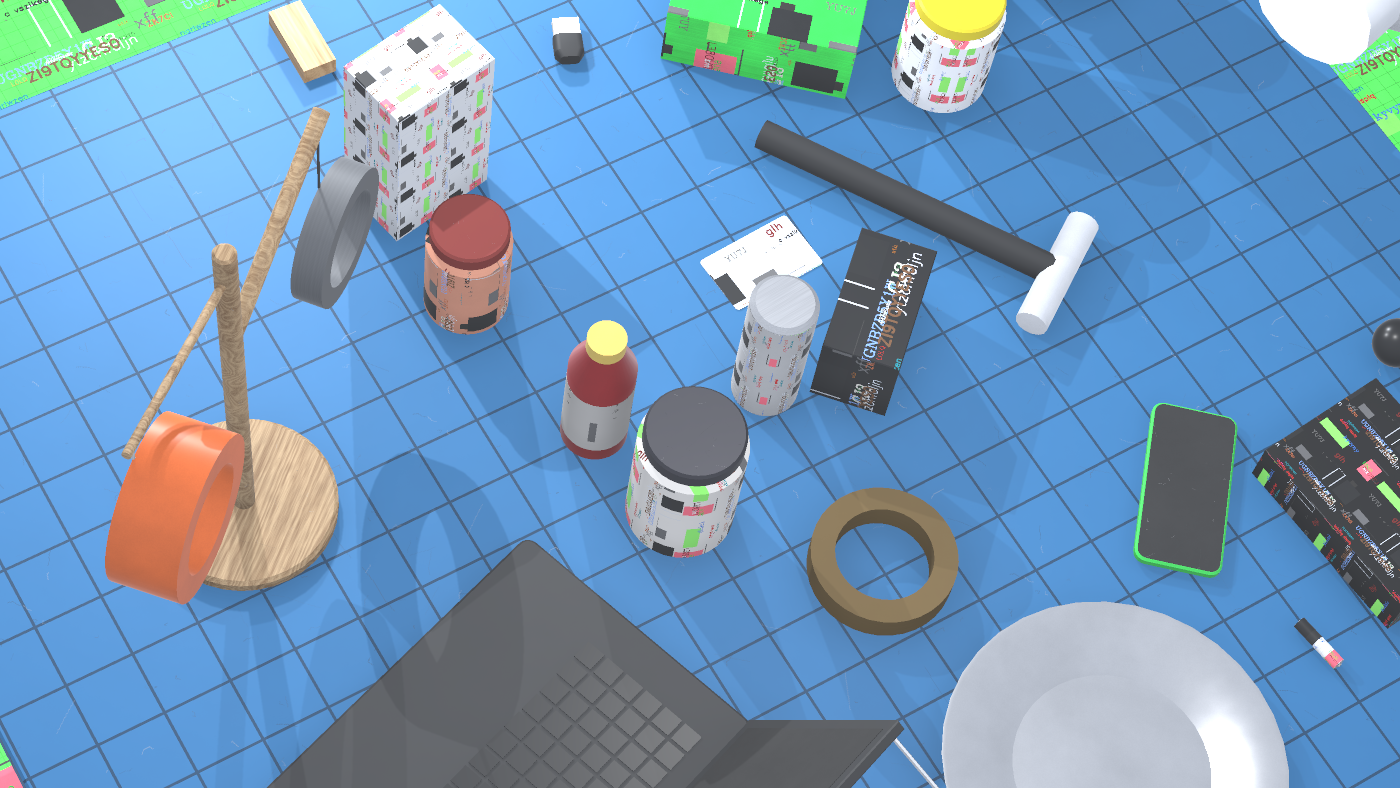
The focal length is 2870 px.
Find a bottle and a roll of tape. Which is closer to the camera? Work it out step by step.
Bottle: at (599, 392), depth ≈ 212.3 cm
Roll of tape: at (174, 507), depth ≈ 178.3 cm
Depths: 178.3 < 212.3
Closer to the camera: roll of tape
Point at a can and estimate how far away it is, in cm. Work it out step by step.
Location: (774, 344)
Edges: (741, 336), (807, 353)
Span in pixels = √((807 - 741)² + (353 - 336)²) = 68 px
True span ≈ 5.1 cm
Distance from the camera = focal length · true span / span in pixels = 2870 · 5.1 / 68 = 215.2 cm
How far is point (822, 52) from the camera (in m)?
2.351
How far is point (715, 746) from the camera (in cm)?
209.5
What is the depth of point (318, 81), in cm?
235.5
